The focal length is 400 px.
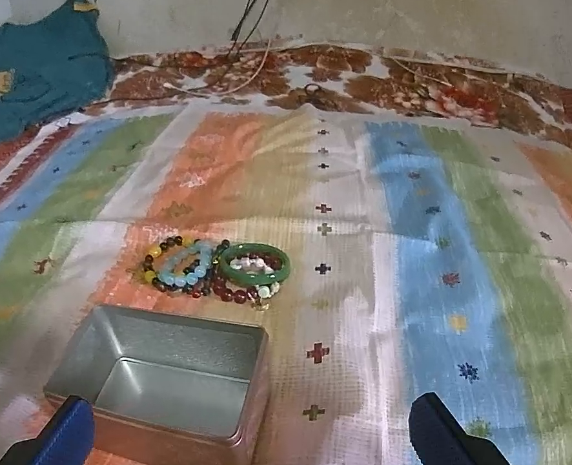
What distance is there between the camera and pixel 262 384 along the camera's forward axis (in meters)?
0.250

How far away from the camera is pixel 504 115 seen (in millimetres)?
820

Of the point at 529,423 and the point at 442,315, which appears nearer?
the point at 529,423

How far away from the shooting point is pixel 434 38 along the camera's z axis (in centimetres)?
96.0

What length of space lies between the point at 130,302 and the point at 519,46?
3.817 feet

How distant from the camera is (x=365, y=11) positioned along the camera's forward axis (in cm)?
95.5

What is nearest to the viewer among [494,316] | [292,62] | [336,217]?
[494,316]

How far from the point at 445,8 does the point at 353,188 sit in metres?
0.758

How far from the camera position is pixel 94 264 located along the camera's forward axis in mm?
411

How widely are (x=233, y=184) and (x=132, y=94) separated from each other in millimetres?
549

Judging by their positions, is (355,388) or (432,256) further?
(432,256)

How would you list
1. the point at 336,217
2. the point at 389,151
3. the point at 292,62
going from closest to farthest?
the point at 336,217, the point at 389,151, the point at 292,62

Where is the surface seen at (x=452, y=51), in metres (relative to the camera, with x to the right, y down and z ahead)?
(0.468, -0.524, 0.970)

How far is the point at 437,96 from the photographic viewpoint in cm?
86.5

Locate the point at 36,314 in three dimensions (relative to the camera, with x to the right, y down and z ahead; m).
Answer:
(-0.256, 0.076, 0.344)

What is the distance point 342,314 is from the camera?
352mm

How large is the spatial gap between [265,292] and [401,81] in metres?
0.748

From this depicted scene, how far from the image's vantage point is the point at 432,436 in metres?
0.092

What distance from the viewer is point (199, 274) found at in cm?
38.6

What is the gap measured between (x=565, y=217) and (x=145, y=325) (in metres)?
0.617

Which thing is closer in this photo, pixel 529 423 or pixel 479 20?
pixel 529 423

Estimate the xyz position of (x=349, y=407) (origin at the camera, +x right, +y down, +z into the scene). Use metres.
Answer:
(0.048, 0.125, 0.267)

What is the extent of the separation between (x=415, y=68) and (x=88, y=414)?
1.043m
